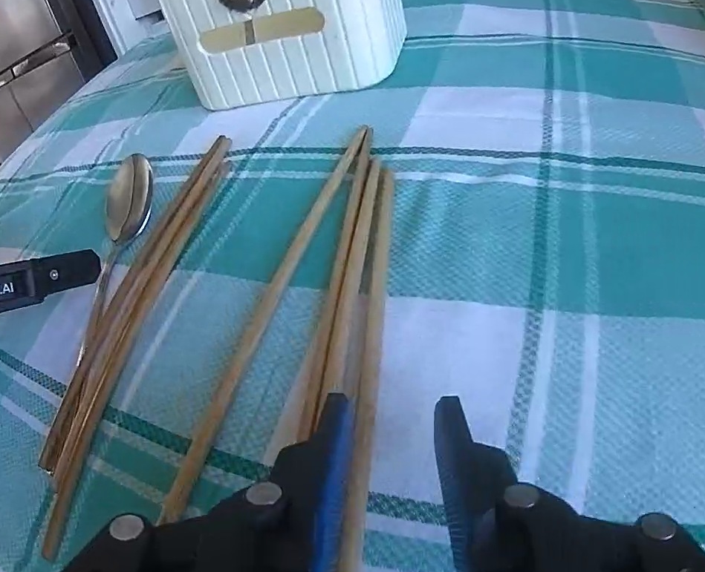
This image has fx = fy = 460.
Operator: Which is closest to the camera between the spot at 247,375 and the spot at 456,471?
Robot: That's the spot at 456,471.
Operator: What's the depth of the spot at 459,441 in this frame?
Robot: I'd estimate 95mm.
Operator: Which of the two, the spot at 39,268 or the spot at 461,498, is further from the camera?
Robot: That's the spot at 39,268.
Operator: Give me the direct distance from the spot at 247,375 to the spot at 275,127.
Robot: It's about 179mm.
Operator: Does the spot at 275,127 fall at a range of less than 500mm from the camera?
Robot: yes
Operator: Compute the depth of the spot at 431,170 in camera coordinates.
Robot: Its depth is about 220mm.
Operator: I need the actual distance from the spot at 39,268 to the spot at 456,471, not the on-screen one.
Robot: 178mm or so.
